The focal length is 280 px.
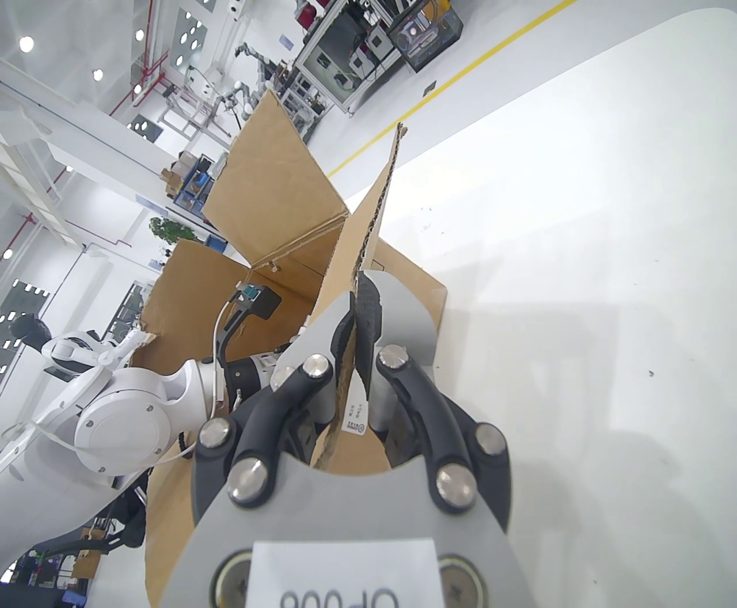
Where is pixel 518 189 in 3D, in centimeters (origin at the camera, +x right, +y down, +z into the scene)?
(18.9, -12.3, 32.0)

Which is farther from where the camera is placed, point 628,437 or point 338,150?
point 338,150

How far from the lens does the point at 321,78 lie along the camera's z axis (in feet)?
10.523

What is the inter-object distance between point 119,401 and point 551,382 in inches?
14.91

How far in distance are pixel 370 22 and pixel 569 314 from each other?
4.092m

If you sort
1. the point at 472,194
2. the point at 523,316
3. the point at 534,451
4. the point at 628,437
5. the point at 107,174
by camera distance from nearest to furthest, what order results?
the point at 628,437 → the point at 534,451 → the point at 523,316 → the point at 472,194 → the point at 107,174

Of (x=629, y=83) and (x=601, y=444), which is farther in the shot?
(x=629, y=83)

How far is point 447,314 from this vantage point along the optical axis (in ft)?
1.061

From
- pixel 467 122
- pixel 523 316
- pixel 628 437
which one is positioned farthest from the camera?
pixel 467 122

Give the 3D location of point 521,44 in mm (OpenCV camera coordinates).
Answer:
(947, -1451, 1481)

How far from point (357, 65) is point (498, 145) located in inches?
136.67

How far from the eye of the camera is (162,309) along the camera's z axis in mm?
428

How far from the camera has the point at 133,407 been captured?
0.818ft

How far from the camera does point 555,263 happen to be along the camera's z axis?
0.827 ft

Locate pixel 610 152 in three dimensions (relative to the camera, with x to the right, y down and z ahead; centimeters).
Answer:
(24.7, -13.9, 25.2)

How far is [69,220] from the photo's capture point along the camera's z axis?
6.322 m

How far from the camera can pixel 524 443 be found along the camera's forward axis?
210 mm

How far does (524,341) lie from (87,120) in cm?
787.0

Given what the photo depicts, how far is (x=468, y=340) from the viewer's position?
28.8 cm

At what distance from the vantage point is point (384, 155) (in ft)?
7.241

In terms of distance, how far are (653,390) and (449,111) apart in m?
2.040

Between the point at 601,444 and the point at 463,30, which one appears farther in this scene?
the point at 463,30

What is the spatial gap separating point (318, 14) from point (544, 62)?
3.181 meters
